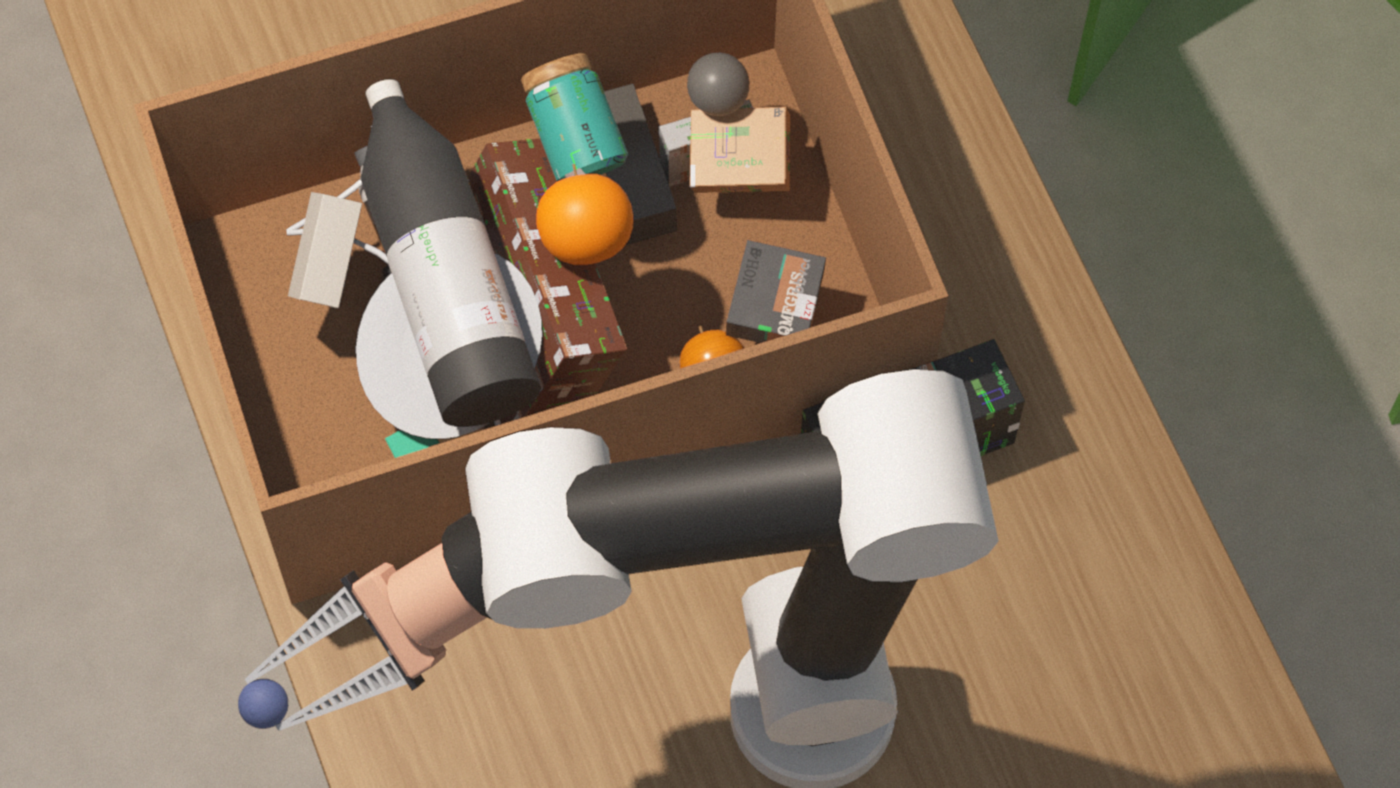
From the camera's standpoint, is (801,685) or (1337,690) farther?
(1337,690)

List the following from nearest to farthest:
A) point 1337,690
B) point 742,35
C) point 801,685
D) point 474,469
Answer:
point 474,469 < point 801,685 < point 742,35 < point 1337,690

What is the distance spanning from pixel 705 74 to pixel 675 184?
0.498 ft

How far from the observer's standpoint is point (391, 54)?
9.074ft

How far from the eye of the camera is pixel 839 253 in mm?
2903

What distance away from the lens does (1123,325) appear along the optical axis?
3.88m

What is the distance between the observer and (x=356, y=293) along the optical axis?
2.88 meters

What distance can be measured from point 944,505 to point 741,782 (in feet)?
1.92

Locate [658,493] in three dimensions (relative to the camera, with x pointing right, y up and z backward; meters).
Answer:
(-0.030, -0.073, -2.292)

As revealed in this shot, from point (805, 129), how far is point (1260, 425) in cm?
108.4

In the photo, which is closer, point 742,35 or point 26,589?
point 742,35

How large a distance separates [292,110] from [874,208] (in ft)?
1.72

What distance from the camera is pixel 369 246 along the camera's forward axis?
278.7cm

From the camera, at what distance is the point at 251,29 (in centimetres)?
300.0

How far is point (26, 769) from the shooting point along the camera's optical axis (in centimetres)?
363.9

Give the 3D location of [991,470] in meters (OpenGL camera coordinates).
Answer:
(0.261, -0.069, -2.819)

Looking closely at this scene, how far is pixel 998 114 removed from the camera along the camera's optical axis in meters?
2.97
